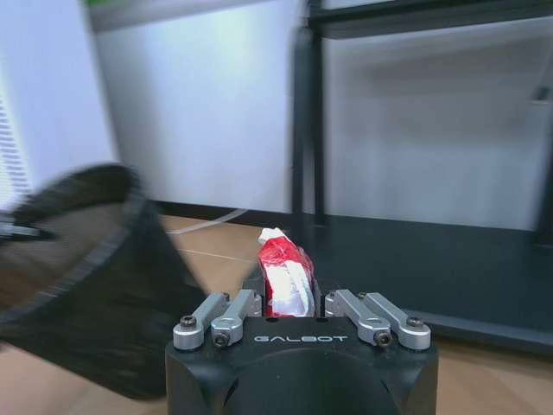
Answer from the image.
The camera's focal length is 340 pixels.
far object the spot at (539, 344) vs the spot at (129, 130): spot at (129, 130)
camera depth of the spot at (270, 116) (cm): 104.1
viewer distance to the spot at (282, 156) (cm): 106.6
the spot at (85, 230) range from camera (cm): 47.6
